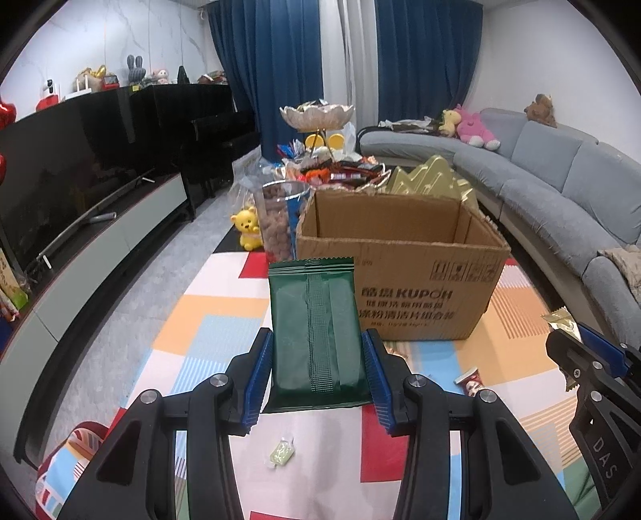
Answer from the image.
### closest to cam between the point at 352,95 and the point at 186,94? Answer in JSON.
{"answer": "point at 186,94"}

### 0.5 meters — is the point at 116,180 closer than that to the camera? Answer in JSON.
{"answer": false}

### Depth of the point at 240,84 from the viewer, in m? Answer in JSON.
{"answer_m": 2.01}

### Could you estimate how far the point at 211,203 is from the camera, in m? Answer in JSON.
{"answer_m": 1.92}

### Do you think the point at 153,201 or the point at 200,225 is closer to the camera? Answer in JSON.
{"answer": "point at 153,201"}

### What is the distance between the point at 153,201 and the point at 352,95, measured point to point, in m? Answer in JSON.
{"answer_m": 2.07}

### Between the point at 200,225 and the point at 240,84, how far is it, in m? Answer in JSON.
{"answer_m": 1.76}

